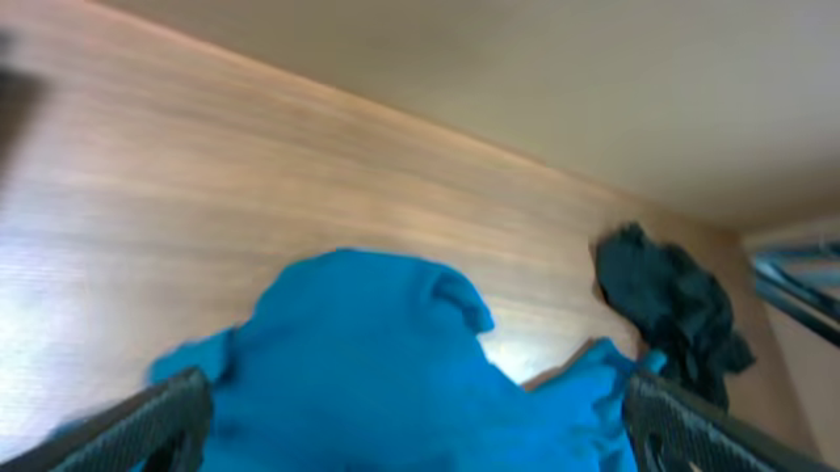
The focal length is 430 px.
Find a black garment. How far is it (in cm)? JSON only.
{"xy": [663, 293], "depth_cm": 62.2}
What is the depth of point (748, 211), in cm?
81.4
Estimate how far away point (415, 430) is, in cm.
37.7
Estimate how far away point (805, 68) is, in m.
0.478
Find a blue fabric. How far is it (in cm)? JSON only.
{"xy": [360, 387], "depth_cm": 36.6}
